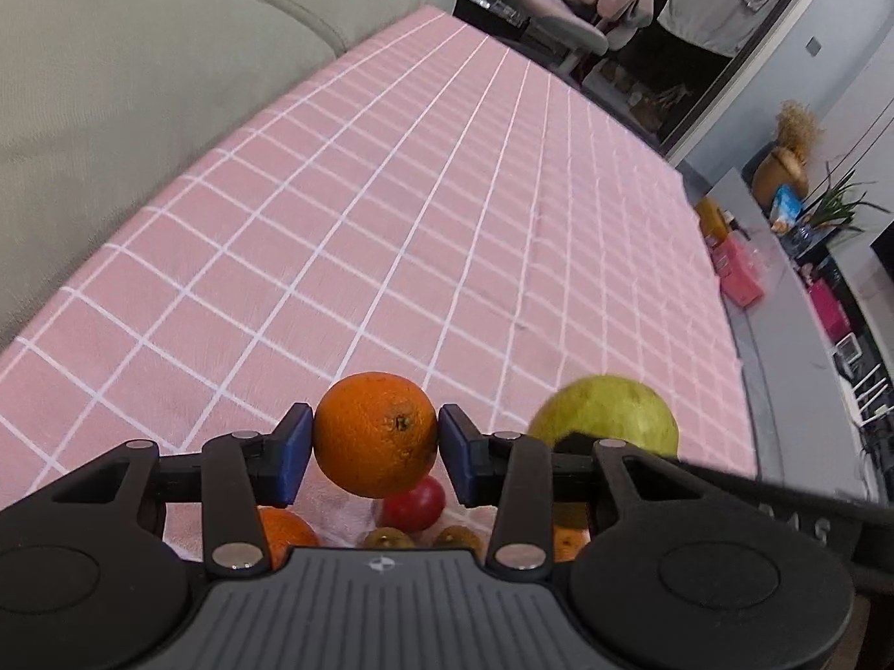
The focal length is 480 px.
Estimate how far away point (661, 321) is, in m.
0.45
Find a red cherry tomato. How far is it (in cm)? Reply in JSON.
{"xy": [415, 509], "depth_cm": 20.9}
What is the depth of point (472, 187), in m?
0.43
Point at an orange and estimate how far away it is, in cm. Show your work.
Location: (376, 433)
Edge pixels: (375, 372), (375, 497)
Size in pixels = 497 - 372 = 125 px
Actual size ≈ 3.8 cm
Depth = focal length × actual size / size in pixels = 480 × 3.8 / 125 = 14.6 cm
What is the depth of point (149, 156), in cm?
31.1
